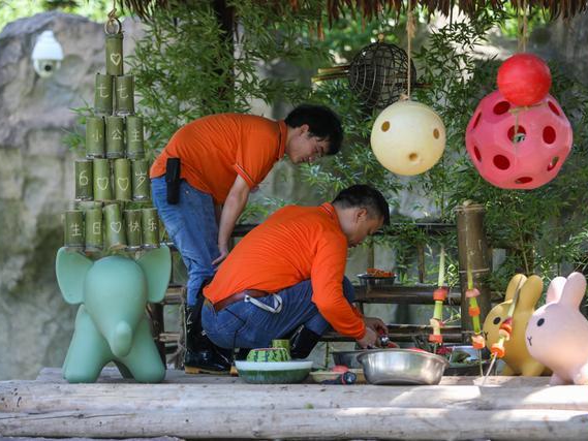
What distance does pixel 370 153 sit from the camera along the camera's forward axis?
9923 millimetres

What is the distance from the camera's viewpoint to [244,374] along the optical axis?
21.9 feet

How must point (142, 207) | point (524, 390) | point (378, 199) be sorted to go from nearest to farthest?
point (524, 390) → point (378, 199) → point (142, 207)

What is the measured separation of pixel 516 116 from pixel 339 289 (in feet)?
3.66

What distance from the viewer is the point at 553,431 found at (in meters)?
5.82

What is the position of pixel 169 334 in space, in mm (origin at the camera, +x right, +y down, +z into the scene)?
(-692, 635, 9354)

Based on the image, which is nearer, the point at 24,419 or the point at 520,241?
the point at 24,419

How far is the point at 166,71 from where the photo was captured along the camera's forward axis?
10.9 meters

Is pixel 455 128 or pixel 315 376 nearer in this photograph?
pixel 315 376

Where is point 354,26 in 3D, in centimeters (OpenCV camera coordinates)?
(57, -181, 1560)

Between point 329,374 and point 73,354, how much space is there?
1.04 m

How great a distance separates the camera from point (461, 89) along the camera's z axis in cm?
961

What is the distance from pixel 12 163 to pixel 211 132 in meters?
6.92

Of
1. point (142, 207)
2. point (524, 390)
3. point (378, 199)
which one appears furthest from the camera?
point (142, 207)

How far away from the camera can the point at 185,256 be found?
7.96m

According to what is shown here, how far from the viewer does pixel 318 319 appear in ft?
23.9

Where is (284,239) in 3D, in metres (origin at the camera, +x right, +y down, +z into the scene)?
(-0.04, 0.08, 7.27)

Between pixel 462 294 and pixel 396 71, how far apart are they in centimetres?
161

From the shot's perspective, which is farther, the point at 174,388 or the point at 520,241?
the point at 520,241

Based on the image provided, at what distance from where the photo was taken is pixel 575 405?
19.7 ft

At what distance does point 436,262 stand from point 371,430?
19.2 feet

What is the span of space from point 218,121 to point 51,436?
2.31 m

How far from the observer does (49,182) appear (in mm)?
14715
